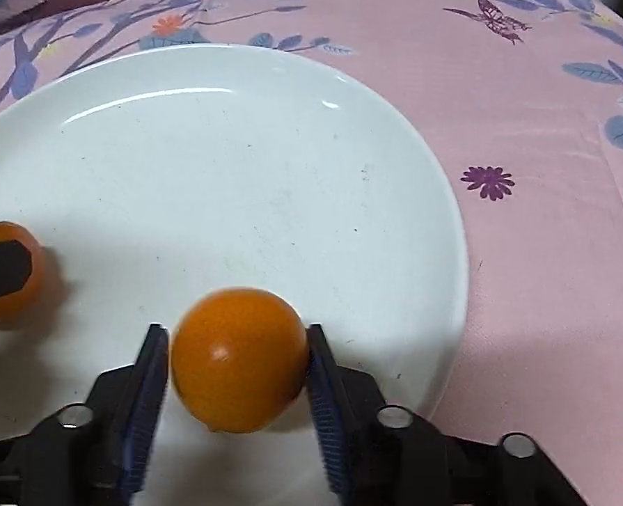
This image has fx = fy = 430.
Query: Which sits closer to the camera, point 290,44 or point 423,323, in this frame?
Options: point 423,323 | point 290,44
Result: point 423,323
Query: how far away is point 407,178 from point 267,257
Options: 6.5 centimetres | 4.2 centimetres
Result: 6.5 centimetres
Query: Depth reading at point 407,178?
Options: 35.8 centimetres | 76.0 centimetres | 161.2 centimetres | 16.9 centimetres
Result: 16.9 centimetres
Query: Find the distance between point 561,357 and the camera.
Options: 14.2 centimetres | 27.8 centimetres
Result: 14.2 centimetres
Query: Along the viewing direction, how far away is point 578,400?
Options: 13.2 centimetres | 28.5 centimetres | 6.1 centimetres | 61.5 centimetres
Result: 13.2 centimetres
